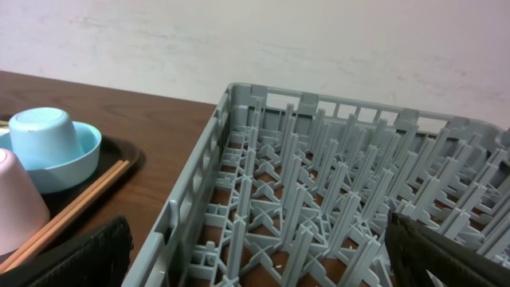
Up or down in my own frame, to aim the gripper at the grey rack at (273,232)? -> The gripper should go down.
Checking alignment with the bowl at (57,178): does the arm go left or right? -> The answer is left.
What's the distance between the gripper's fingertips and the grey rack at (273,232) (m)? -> 0.21 metres, roughly.
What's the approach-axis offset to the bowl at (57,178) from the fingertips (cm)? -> Approx. 18 centimetres.
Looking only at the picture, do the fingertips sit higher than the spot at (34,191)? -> No.
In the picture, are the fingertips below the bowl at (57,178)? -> Yes.
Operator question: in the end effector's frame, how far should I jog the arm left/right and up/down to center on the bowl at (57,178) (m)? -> It's 0.23 metres left and 0.09 metres down in the gripper's frame.
